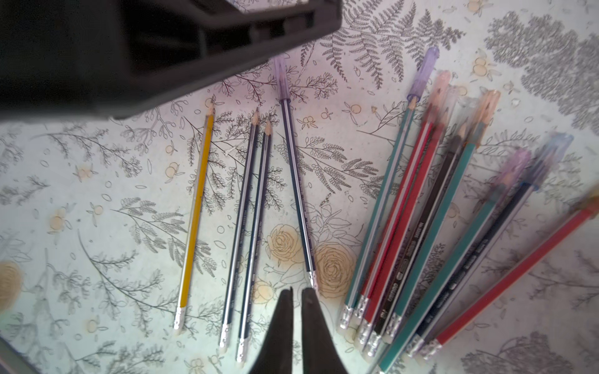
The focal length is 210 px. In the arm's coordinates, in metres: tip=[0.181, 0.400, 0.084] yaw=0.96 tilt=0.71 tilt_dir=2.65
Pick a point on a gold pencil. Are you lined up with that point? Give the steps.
Gold pencil: pixel (202, 165)
Spot straight below the gripper: (305, 276)
Gap right in the picture: about -0.089 m
Gap up in the picture: about 0.084 m
Picture right, in the arm's axes = (cos(yaw), sin(yaw)) = (cos(0.96), sin(0.96)) = (0.574, 0.819)
Picture up, in the arm's axes = (-sin(yaw), cos(yaw)) = (-0.819, 0.574)
Move = gap right * picture right + gap up * picture up = -0.089 * (0.574, 0.819) + 0.084 * (-0.819, 0.574) = (-0.120, -0.025) m
Goal = tip + move = (0.181, 0.400) + (-0.120, -0.025) = (0.061, 0.375) m
Length of the move = sqrt((-0.120)^2 + (-0.025)^2) = 0.123 m
Lined up (within 0.02 m)? 0.123 >= 0.02, so no
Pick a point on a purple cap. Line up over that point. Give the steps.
Purple cap: pixel (421, 79)
Spot straight below the gripper: (305, 276)
Gap right in the picture: about 0.099 m
Gap up in the picture: about 0.150 m
Picture right, in the arm's axes = (cos(yaw), sin(yaw)) = (cos(0.96), sin(0.96)) = (0.574, 0.819)
Picture up, in the arm's axes = (-sin(yaw), cos(yaw)) = (-0.819, 0.574)
Move = gap right * picture right + gap up * picture up = 0.099 * (0.574, 0.819) + 0.150 * (-0.819, 0.574) = (-0.066, 0.167) m
Goal = tip + move = (0.181, 0.400) + (-0.066, 0.167) = (0.115, 0.567) m
Length of the move = sqrt((-0.066)^2 + 0.167^2) = 0.180 m
Lined up before moving (within 0.02 m)? 0.180 >= 0.02, so no
